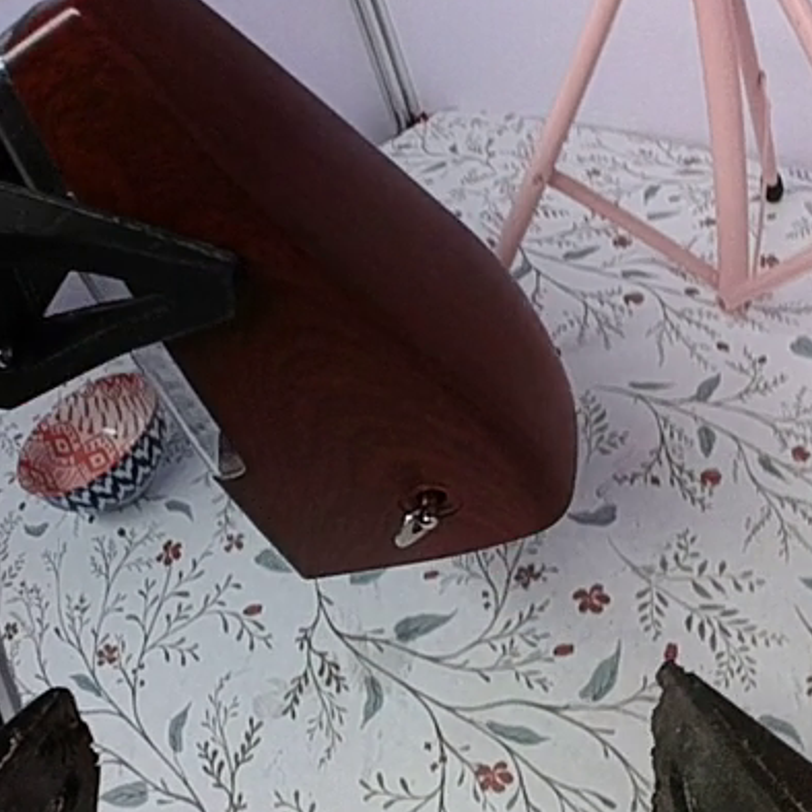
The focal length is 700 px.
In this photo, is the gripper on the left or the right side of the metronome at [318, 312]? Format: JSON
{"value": "right"}
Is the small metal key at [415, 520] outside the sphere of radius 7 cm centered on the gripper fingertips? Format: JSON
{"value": true}
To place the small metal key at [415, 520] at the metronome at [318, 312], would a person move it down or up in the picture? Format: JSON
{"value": "up"}
